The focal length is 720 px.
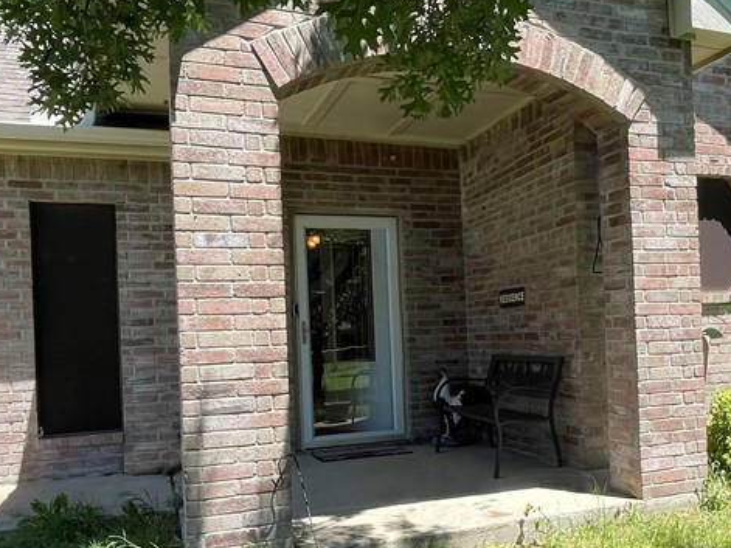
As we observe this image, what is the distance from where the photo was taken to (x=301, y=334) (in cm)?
770

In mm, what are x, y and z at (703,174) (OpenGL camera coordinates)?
(3467, 1006, -6964)

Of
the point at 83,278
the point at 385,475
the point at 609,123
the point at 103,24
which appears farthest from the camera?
the point at 83,278

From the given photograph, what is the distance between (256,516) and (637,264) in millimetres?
3013

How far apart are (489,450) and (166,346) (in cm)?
339

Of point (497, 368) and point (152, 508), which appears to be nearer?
point (152, 508)

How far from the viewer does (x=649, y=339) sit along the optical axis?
191 inches

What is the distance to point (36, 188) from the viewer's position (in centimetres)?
745

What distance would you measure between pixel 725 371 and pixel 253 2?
5.82 metres

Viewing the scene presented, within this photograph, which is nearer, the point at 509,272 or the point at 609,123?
the point at 609,123

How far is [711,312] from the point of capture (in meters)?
6.71

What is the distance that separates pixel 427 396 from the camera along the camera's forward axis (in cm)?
783

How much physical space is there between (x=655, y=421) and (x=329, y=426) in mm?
3902

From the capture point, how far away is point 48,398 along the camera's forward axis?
7436 mm

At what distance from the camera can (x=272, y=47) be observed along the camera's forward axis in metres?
4.37

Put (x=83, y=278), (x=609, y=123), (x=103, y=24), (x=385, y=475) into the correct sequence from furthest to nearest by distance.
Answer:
(x=83, y=278)
(x=385, y=475)
(x=609, y=123)
(x=103, y=24)

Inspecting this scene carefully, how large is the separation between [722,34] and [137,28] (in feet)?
13.5

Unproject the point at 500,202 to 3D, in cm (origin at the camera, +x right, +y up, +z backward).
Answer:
(143, 72, -731)

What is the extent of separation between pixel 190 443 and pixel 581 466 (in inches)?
139

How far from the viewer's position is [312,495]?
5.60m

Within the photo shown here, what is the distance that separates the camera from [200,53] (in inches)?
169

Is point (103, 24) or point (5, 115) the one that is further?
point (5, 115)

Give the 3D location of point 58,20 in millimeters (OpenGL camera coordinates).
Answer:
(-1229, 1033, -3305)
